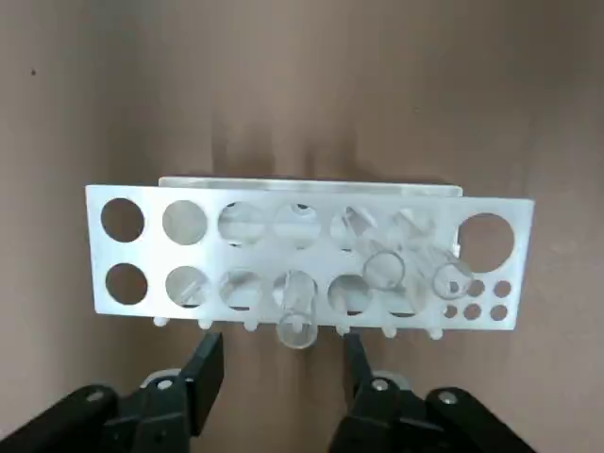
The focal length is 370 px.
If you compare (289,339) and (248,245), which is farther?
(248,245)

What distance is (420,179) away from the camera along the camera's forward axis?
0.890 feet

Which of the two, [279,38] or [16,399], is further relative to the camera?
[16,399]

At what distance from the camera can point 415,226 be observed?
18.1cm

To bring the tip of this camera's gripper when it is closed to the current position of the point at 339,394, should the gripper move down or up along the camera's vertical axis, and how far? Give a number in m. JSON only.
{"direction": "down", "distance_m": 0.086}

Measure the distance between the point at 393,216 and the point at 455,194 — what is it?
0.360 feet

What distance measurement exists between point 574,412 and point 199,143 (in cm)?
37.5

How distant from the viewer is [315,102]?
262mm

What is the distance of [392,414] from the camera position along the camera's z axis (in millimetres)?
93

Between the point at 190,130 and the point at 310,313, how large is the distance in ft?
0.61

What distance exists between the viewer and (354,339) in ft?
0.45

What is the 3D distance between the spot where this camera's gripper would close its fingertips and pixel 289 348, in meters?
0.15

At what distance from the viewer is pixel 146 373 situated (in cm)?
30.9

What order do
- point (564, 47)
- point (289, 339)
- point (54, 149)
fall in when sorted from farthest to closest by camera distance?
point (54, 149) > point (564, 47) > point (289, 339)

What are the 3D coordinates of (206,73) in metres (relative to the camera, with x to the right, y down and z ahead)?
(-0.070, -0.113, 0.260)

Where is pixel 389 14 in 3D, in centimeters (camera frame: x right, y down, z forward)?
(5.9, -14.9, 24.9)

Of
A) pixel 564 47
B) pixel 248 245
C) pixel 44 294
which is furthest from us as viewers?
pixel 44 294

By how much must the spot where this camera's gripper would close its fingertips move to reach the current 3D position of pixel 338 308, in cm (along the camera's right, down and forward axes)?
(2.6, -1.1, 3.6)

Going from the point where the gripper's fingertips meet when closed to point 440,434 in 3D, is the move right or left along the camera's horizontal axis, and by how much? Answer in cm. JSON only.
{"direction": "right", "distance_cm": 4.3}

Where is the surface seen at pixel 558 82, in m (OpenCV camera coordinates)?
(0.179, -0.105, 0.254)

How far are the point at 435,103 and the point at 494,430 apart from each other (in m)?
0.23

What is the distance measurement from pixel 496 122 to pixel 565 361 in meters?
0.20

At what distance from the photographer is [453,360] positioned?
0.30 m

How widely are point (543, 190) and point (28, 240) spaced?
0.40 m

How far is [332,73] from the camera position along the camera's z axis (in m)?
0.26

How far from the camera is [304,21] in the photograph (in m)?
0.25

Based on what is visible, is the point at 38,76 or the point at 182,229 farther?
the point at 38,76
